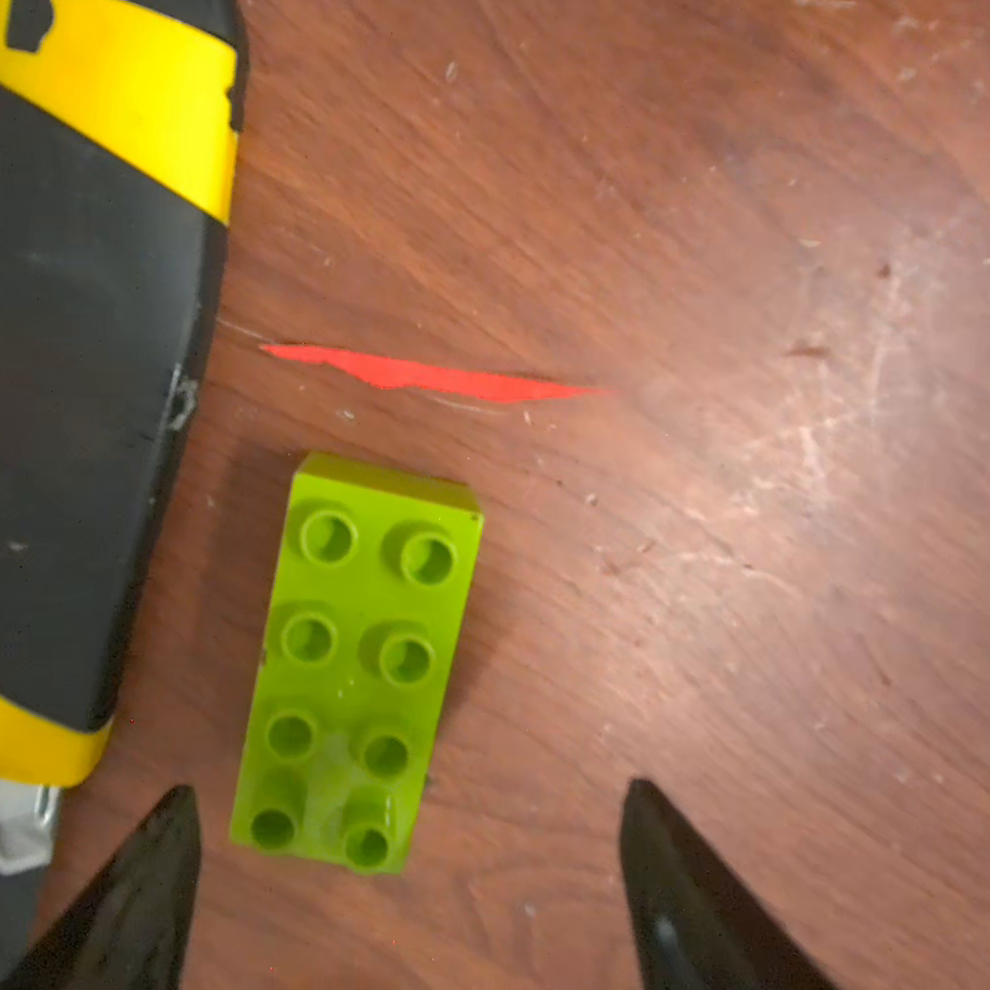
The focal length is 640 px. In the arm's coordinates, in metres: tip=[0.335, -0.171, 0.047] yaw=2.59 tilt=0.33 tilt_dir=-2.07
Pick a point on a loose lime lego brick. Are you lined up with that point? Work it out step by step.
Loose lime lego brick: pixel (358, 662)
Going straight down, the gripper lands at: (420, 744)
Gap right in the picture ≈ -0.010 m
Gap up in the picture ≈ 0.013 m
Picture right, in the arm's axes = (cos(yaw), sin(yaw)) = (cos(2.59), sin(2.59)) = (-0.852, 0.524)
Picture up, in the arm's axes = (-sin(yaw), cos(yaw)) = (-0.524, -0.852)
Move = gap right * picture right + gap up * picture up = -0.010 * (-0.852, 0.524) + 0.013 * (-0.524, -0.852) = (0.002, -0.016) m
Target = tip + move = (0.335, -0.171) + (0.002, -0.016) = (0.337, -0.187) m
Length of the move = sqrt(0.002^2 + (-0.016)^2) = 0.016 m
Lined up (within 0.02 m)? 0.016 < 0.02, so yes
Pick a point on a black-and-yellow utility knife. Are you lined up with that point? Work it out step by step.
Black-and-yellow utility knife: pixel (91, 343)
Going straight down, the gripper lands at: (420, 744)
Gap right in the picture ≈ -0.053 m
Gap up in the picture ≈ 0.063 m
Picture right, in the arm's axes = (cos(yaw), sin(yaw)) = (cos(2.59), sin(2.59)) = (-0.852, 0.524)
Picture up, in the arm's axes = (-sin(yaw), cos(yaw)) = (-0.524, -0.852)
Move = gap right * picture right + gap up * picture up = -0.053 * (-0.852, 0.524) + 0.063 * (-0.524, -0.852) = (0.012, -0.081) m
Target = tip + move = (0.335, -0.171) + (0.012, -0.081) = (0.347, -0.252) m
Length of the move = sqrt(0.012^2 + (-0.081)^2) = 0.082 m
Lined up (within 0.02 m)? 0.082 >= 0.02, so no
